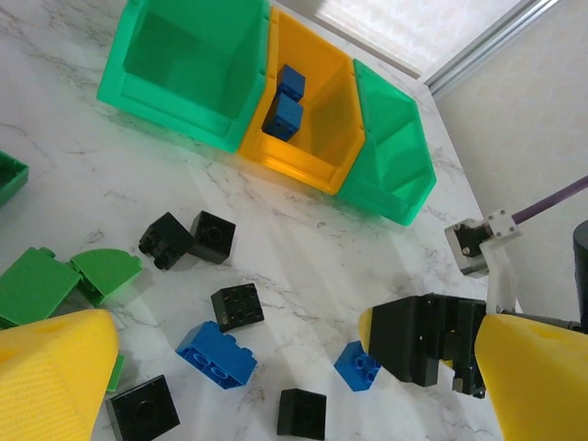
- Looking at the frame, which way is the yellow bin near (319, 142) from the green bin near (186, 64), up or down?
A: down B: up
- A
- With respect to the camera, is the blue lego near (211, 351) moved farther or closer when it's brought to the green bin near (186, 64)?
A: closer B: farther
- B
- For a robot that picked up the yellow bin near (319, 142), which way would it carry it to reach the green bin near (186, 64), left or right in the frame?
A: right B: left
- B
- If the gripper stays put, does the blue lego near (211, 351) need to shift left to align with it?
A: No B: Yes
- A
